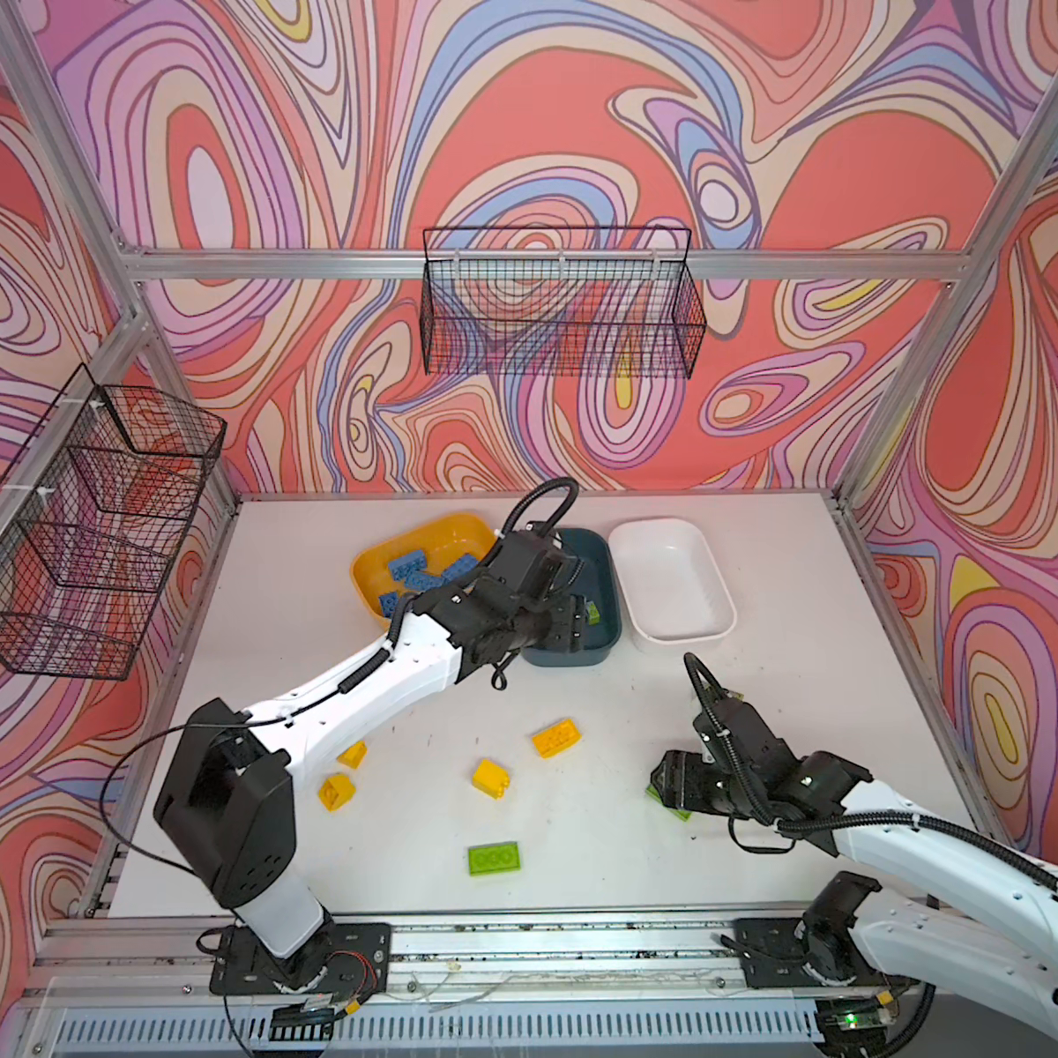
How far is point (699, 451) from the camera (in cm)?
121.9
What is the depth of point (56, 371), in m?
0.794
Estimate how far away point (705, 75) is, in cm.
79.6
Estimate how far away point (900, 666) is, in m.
1.013
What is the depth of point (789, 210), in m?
0.903
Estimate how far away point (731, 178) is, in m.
0.880
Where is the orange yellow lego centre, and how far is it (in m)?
(549, 741), 0.916 m
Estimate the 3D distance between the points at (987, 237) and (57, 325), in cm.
124.6
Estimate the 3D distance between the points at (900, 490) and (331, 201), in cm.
103.0
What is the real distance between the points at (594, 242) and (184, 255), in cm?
58.8
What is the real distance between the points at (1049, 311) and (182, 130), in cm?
111.4
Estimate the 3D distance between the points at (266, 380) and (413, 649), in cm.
74.6
